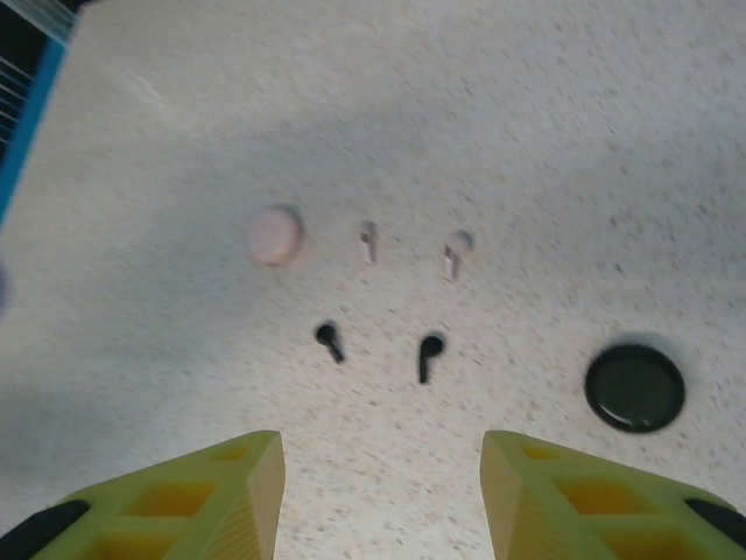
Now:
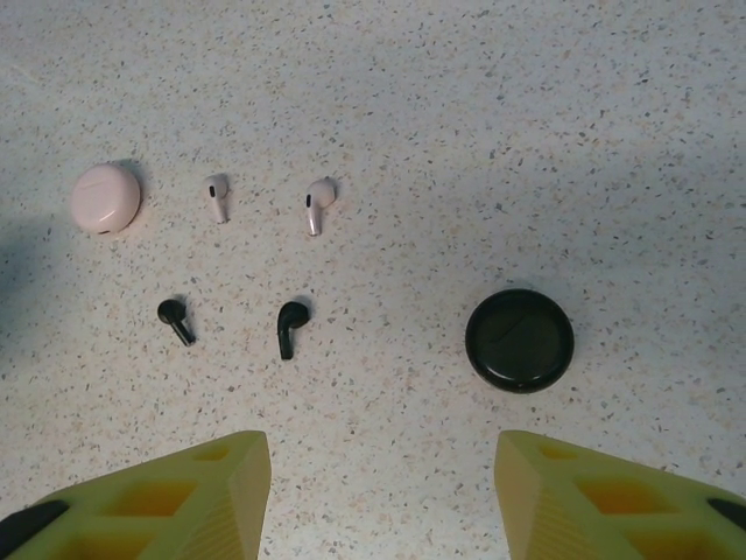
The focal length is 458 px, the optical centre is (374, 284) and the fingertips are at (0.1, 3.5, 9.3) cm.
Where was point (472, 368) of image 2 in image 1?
[588, 407]
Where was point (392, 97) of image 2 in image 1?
[523, 165]
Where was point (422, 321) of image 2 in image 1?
[543, 362]
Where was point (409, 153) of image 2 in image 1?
[537, 215]
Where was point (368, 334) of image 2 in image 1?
[495, 368]
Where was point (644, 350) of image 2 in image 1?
out of view
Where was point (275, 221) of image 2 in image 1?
[415, 265]
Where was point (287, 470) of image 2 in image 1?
[419, 476]
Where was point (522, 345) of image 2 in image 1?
[636, 393]
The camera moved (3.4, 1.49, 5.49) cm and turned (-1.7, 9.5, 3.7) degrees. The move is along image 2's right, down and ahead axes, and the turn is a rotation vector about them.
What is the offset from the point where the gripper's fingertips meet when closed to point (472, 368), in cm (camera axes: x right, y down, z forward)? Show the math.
Same point in image 1: (588, 407)
Lens distortion: small
Without the rotation = (588, 407) rotated by (1.7, -9.5, -3.7) degrees = (507, 375)
Disparity in x = 507 − 472 = 35 px
Pixels from centre = 507 − 374 = 133 px
Depth = (focal length × move right − pixels from centre × move ahead) ÷ disparity = (458 × 3.4 − 133 × 5.49) ÷ 35 = (1557.2 − 730.17) ÷ 35 = 827.03 ÷ 35 = 23.6 cm
Right of the camera = (x − centre x) × depth ÷ focal length = (472 − 374) × 23.6 ÷ 458 = 5.0 cm
Down from the camera = (y − centre y) × depth ÷ focal length = (368 − 284) × 23.6 ÷ 458 = 4.3 cm
Offset = (right, down, depth) − fingertips = (5.0, 4.3, 23.6) − (0.1, 3.5, 9.3) = (4.9, 0.8, 14.3) cm
Between the fingers? no
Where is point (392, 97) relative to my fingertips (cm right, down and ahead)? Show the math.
Same point in image 1: (523, 165)
Lens distortion: small
Without the rotation = (523, 165) rotated by (1.7, -9.5, -3.7) degrees = (435, 148)
Disparity in y = 148 − 97 = 51 px
Pixels from centre = 148 − 284 = -136 px
Depth = (focal length × move down − pixels from centre × move ahead) ÷ disparity = (458 × 1.49 − (-136) × 5.49) ÷ 51 = (682.42 − (-746.64)) ÷ 51 = 1429.06 ÷ 51 = 28.0 cm
Right of the camera = (x − centre x) × depth ÷ focal length = (392 − 374) × 28.0 ÷ 458 = 1.1 cm
Down from the camera = (y − centre y) × depth ÷ focal length = (97 − 284) × 28.0 ÷ 458 = -11.4 cm
Offset = (right, down, depth) − fingertips = (1.1, -11.4, 28.0) − (0.1, 3.5, 9.3) = (1.0, -14.9, 18.7) cm
Between the fingers? no
